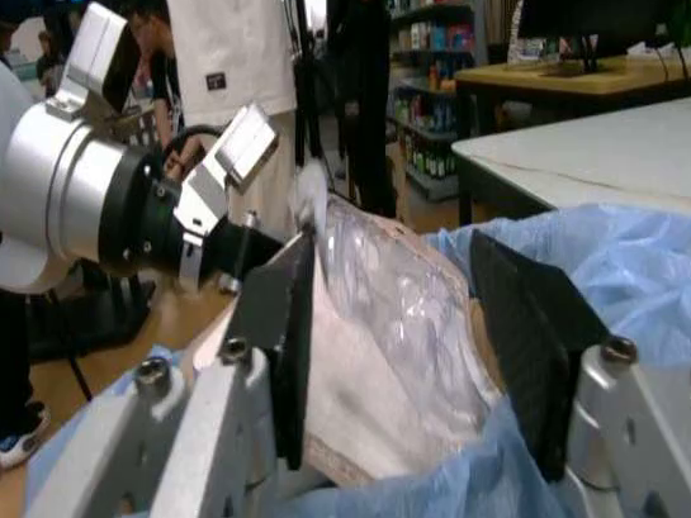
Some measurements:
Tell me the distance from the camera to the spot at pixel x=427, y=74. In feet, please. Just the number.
10.3
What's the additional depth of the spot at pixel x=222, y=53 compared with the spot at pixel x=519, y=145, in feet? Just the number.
1.3
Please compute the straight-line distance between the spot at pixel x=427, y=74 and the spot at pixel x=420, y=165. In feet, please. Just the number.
1.7
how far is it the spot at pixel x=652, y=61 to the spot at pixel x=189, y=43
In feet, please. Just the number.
4.7
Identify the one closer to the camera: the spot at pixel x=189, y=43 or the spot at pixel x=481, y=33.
spot at pixel x=189, y=43
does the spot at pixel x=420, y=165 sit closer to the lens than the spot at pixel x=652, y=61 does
no
